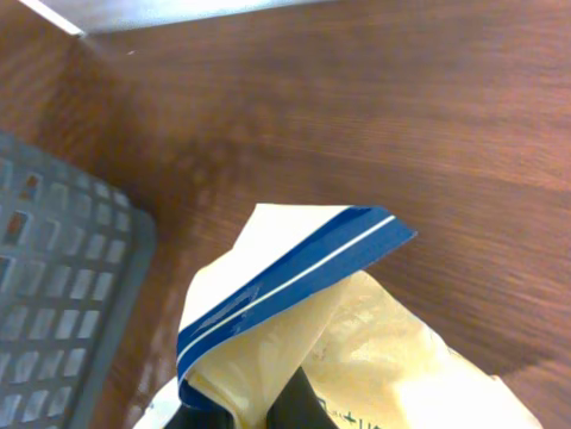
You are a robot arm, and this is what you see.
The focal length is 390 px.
(1) camera to the surface at (491,62) distance pls
Solution: 0.271 metres
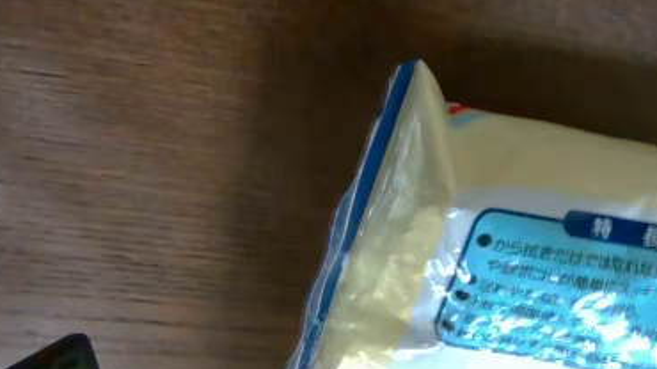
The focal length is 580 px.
(2) camera to the surface at (320,309) distance pls
Solution: 0.120 metres
